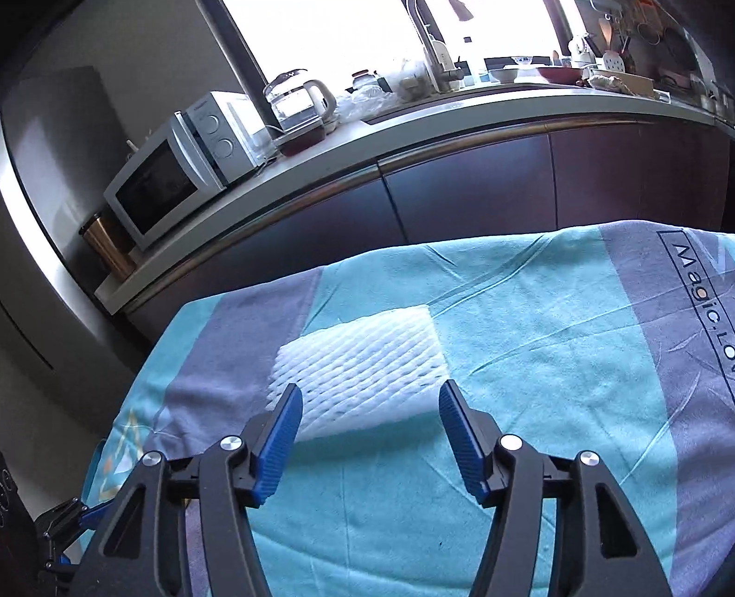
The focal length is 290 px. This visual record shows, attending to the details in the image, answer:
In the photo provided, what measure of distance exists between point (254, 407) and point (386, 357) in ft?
0.364

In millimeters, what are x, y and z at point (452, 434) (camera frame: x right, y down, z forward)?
(32, 50, 94)

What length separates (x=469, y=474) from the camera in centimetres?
7.2

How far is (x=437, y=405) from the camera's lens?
0.432ft

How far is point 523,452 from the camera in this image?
65 mm

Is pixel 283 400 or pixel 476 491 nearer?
pixel 476 491

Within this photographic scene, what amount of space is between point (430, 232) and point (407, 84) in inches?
21.98

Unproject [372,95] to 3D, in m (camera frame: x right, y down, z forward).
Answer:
(0.013, -0.614, 0.701)

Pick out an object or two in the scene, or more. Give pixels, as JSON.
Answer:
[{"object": "foam net", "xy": [363, 380]}]

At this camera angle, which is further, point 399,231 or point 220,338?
point 399,231

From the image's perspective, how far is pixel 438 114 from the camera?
37.7 centimetres

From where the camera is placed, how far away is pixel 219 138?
1.712 ft

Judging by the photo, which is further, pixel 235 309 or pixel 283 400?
pixel 235 309

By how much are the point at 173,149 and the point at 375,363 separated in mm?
660

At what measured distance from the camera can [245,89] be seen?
73.0cm

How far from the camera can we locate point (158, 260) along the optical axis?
47.3cm

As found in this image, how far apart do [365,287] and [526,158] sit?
0.426 metres

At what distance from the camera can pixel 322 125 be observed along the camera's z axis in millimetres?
584
